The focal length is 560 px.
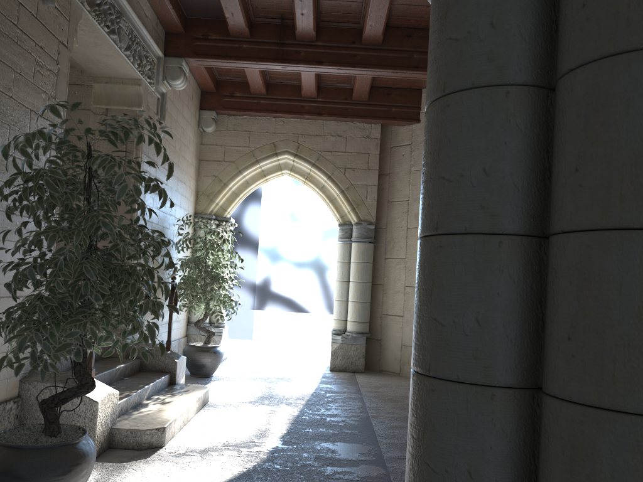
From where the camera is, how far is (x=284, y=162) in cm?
670

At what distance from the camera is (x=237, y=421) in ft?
12.6

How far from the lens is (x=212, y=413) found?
13.2ft

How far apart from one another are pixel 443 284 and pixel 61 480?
1.80 meters

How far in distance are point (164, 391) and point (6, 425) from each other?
1.44 meters

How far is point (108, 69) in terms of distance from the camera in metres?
4.28

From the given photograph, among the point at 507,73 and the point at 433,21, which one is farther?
the point at 433,21

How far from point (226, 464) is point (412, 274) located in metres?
3.90

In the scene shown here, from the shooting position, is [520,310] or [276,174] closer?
[520,310]

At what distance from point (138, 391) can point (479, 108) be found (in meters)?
3.31

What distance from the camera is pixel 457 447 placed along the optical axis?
86 cm

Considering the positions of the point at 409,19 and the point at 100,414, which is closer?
the point at 100,414

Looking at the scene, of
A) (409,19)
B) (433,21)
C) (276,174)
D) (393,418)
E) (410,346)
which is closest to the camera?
(433,21)

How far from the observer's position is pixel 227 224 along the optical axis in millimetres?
6657

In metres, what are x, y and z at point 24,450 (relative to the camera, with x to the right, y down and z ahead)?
(-1.08, 0.67, 2.02)

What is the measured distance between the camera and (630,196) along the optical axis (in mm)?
709

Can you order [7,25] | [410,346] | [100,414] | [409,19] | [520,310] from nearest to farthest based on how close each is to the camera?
[520,310]
[7,25]
[100,414]
[409,19]
[410,346]

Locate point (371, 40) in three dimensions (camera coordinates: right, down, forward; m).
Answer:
(0.44, -1.99, 4.89)

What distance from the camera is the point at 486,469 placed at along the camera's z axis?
2.74 feet

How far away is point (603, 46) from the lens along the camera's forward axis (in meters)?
0.74

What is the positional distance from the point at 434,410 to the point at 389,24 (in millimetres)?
4723

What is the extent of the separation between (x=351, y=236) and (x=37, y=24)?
4.33 m

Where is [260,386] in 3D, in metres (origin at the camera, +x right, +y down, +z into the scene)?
(-0.58, 1.12, 5.23)
